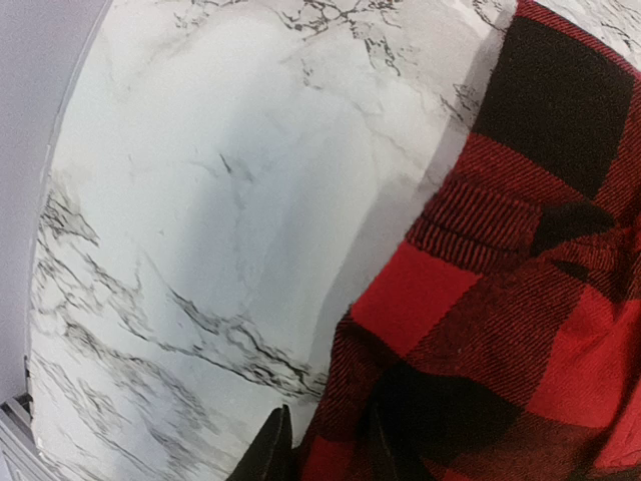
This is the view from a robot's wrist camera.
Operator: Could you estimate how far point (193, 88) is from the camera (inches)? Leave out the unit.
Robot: 3.8
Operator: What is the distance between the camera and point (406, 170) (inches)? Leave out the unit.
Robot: 3.6
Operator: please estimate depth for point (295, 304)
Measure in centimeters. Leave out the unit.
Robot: 10.4
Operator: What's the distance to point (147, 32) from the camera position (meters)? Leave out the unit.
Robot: 0.094
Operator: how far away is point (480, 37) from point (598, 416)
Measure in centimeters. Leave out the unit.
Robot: 12.5
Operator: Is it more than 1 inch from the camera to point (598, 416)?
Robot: yes
